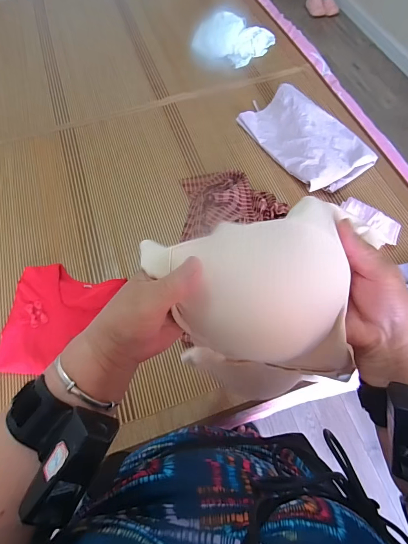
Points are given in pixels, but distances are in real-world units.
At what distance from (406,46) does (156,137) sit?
187.7 cm

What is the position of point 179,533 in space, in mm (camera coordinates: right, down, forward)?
(-18, 193, 224)

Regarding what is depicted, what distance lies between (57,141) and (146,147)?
262 millimetres

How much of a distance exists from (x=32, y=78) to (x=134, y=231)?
2.404 ft

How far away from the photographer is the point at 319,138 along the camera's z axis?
792 millimetres

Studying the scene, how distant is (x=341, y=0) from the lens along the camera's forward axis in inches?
78.88

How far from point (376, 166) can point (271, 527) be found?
0.860m

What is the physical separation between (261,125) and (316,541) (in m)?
0.895

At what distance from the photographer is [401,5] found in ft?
5.621

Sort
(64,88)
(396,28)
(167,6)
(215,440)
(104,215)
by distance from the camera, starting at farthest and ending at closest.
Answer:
1. (396,28)
2. (167,6)
3. (64,88)
4. (104,215)
5. (215,440)

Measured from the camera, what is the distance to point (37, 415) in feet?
0.708

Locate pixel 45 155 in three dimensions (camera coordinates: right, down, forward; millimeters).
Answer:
(-450, -331, 857)

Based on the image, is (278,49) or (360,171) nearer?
(360,171)

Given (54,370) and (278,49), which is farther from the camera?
(278,49)

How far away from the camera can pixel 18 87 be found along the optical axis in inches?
39.94

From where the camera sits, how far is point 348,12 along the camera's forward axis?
1.989 m

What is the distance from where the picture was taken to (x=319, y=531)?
20.8 cm

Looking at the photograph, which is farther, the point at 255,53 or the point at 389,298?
the point at 255,53

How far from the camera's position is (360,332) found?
0.248 meters

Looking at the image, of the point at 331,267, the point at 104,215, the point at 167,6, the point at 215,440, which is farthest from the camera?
the point at 167,6

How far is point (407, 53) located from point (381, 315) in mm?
2311

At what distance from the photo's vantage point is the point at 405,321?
0.233 meters

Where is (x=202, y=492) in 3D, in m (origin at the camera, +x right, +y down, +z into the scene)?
(-0.001, 0.190, 0.261)
